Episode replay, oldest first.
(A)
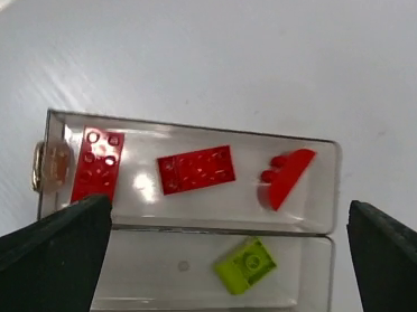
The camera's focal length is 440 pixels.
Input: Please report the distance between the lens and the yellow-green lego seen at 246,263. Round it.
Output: 38 cm
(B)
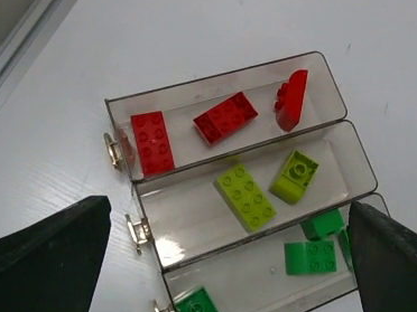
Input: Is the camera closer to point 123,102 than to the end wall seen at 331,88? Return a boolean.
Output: true
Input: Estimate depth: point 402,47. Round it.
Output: 55 cm
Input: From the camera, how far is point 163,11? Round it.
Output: 50 cm
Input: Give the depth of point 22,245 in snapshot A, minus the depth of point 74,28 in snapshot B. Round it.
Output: -38 cm
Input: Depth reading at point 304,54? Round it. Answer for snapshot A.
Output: 42 cm
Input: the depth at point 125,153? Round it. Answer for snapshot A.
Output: 38 cm
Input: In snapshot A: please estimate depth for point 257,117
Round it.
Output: 41 cm
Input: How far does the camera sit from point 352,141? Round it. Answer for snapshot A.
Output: 43 cm
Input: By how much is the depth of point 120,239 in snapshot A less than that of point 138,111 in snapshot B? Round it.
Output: 7 cm
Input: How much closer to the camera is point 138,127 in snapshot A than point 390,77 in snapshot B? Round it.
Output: 14 cm
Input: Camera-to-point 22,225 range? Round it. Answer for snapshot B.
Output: 42 cm
